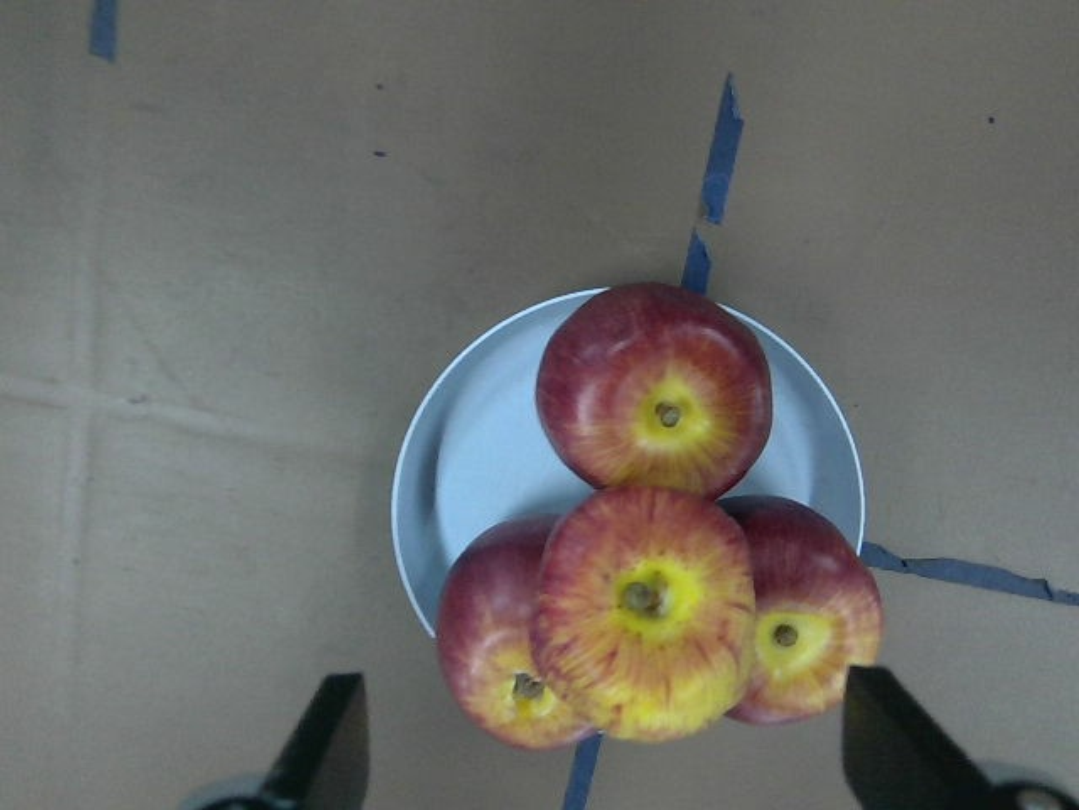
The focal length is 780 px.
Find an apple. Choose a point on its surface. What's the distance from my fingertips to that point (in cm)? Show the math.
Where the fingertips would meet: at (602, 693), depth ≈ 16.0 cm
Apple: at (653, 383), depth ≈ 23.7 cm
Forward = object depth - fingertip depth = 23.7 - 16.0 = 7.7 cm
Right of the fingertips ≈ 2.1 cm
Down from the fingertips ≈ -6.5 cm
Distance = √(forward² + right² + down²) = √(7.7² + 2.1² + (-6.5)²) = 10.3 cm
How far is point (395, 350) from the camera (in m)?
0.307
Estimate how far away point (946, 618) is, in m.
0.323
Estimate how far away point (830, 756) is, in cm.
33.8
